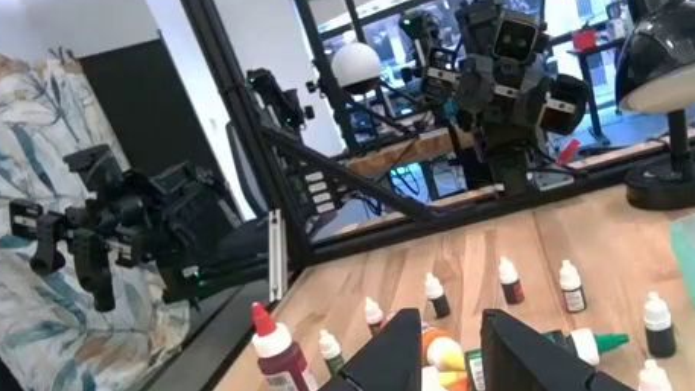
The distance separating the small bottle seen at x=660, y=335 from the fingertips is 296 millimeters.
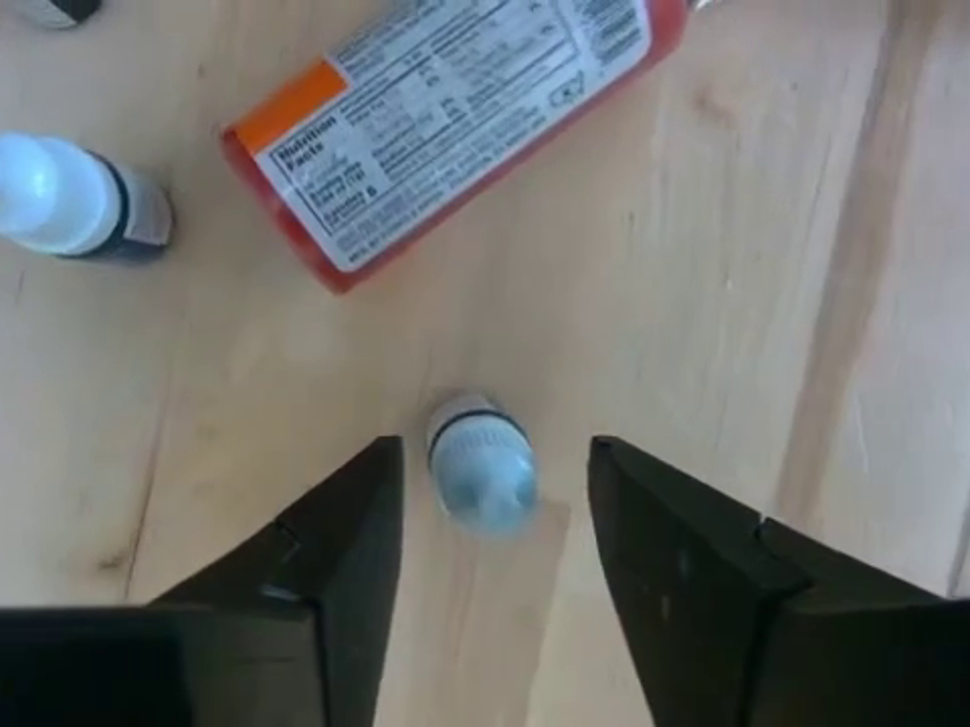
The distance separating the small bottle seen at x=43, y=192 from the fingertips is 81 millimeters.
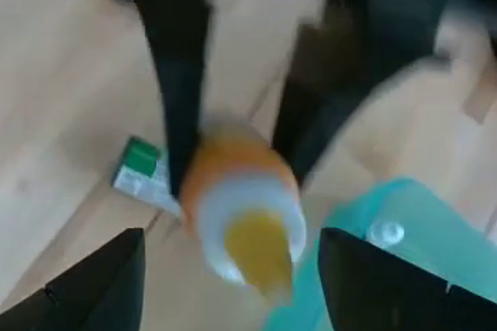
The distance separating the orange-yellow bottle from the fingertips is 9 millimeters.
